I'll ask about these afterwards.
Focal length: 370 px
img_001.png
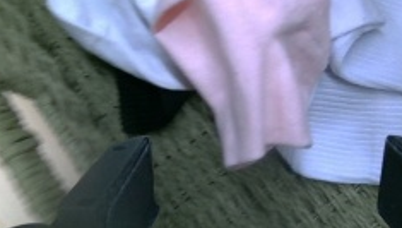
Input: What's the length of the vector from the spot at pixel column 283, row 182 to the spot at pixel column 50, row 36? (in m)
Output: 0.169 metres
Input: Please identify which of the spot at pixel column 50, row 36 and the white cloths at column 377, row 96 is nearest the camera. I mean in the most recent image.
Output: The white cloths at column 377, row 96
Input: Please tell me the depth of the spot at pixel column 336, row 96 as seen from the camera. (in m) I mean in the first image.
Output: 0.201 metres
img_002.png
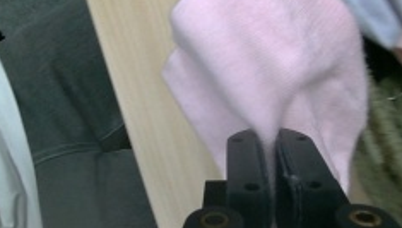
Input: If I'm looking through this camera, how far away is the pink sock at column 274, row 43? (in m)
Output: 0.114 metres
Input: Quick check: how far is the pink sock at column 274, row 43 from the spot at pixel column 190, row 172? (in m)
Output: 0.199 metres
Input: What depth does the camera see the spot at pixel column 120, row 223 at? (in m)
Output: 0.397 metres
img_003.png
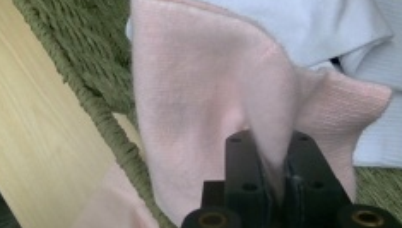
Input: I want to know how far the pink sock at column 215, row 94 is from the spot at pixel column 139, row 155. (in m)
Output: 0.077 metres
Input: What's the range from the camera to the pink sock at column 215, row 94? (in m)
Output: 0.121 metres
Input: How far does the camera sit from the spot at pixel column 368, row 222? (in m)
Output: 0.068 metres
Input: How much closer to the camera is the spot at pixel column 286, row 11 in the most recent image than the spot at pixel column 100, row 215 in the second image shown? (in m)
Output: 0.156 metres
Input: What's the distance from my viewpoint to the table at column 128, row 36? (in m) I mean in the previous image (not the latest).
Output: 0.337 metres
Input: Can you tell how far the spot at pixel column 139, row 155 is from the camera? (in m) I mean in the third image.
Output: 0.185 metres
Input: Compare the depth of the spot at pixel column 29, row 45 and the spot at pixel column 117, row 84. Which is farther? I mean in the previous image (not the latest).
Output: The spot at pixel column 29, row 45
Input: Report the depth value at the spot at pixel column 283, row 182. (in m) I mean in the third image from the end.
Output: 0.210 metres
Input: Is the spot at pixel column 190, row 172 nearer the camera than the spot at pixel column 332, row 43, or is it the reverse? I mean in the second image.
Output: The spot at pixel column 332, row 43
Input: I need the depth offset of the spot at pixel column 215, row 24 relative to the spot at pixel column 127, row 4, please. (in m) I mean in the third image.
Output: -0.203 metres
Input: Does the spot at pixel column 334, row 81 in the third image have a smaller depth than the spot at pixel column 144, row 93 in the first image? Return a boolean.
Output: True
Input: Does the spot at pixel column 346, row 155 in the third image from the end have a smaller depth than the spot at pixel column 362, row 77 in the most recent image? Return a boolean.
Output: True
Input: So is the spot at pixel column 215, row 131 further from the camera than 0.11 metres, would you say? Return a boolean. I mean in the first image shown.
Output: True
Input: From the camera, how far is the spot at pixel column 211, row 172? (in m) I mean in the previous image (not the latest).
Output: 0.292 metres
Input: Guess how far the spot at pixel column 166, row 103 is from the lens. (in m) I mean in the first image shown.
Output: 0.214 metres
